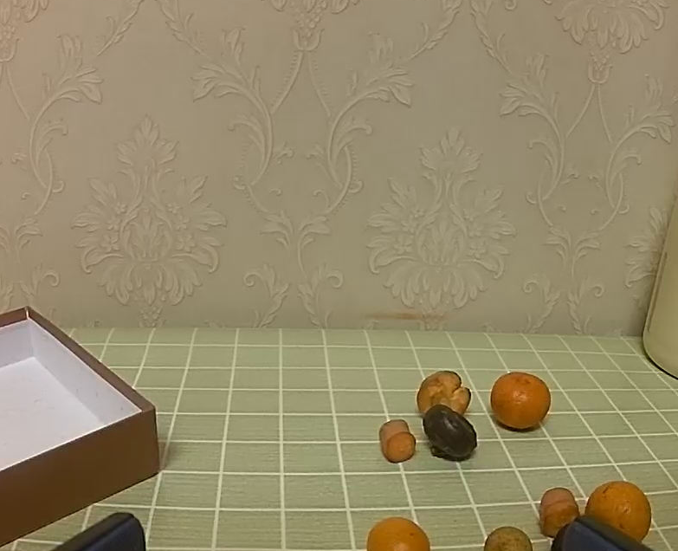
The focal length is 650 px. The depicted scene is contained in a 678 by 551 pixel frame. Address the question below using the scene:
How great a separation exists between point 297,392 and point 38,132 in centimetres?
32.9

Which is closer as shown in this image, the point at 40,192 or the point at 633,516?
the point at 633,516

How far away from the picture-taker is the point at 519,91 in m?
0.560

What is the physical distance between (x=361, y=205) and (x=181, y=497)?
31.7 cm

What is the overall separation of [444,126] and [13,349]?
41.9 centimetres

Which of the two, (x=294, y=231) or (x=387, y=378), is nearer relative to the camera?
(x=387, y=378)

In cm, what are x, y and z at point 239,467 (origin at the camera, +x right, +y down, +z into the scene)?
(-6.3, 11.9, 39.0)

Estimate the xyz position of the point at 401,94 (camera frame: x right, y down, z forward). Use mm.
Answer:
(53, -160, 554)

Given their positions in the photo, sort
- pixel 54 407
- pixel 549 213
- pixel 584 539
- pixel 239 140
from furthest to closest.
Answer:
pixel 549 213, pixel 239 140, pixel 54 407, pixel 584 539

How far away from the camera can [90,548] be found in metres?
0.109

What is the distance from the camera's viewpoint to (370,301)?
61.1cm

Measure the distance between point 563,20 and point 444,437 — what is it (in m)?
0.396

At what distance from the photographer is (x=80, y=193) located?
0.552 meters

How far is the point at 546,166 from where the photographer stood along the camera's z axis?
1.920 feet

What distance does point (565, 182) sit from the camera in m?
0.591

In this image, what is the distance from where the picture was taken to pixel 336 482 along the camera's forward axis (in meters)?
0.379

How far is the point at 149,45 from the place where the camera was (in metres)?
0.518

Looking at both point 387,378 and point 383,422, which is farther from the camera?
point 387,378

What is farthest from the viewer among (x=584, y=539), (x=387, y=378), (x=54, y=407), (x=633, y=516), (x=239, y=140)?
(x=239, y=140)

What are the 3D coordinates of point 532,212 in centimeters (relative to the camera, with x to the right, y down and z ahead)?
(18.4, -6.3, 59.8)

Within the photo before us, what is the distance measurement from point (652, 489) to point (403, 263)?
0.308 m

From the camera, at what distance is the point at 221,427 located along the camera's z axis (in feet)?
1.418

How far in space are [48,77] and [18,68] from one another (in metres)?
0.032
